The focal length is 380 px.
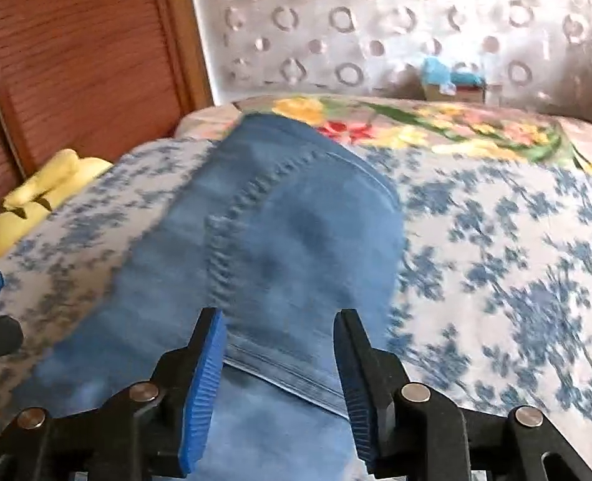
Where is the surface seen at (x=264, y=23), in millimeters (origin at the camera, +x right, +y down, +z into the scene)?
(-158, -1189, 1920)

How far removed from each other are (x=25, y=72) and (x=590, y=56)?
2304 mm

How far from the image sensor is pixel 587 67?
1457mm

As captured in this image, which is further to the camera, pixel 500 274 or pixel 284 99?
pixel 284 99

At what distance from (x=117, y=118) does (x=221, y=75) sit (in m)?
1.380

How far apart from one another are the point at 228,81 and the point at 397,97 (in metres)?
1.000

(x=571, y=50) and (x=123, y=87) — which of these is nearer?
(x=123, y=87)

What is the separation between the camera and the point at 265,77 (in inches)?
83.79

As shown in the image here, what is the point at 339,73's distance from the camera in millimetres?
1991

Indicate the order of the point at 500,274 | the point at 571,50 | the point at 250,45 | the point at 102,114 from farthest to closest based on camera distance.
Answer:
the point at 250,45 → the point at 571,50 → the point at 102,114 → the point at 500,274

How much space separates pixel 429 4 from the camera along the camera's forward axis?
1.616m

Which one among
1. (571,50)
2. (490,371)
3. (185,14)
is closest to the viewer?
(490,371)

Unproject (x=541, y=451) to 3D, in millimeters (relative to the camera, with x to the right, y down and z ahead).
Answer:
(51, 43, 61)

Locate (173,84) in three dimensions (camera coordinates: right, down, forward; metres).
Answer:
(-0.406, -0.523, 1.198)

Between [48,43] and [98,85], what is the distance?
0.201 meters

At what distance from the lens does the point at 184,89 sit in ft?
4.118

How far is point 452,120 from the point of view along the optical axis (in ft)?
4.045

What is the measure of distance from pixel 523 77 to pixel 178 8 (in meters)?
1.646

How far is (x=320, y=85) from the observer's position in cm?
206.9

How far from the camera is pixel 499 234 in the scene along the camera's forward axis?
40.9 cm

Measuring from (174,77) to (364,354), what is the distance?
130.7 cm

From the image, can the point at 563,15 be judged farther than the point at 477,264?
Yes

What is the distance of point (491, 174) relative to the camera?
502 millimetres
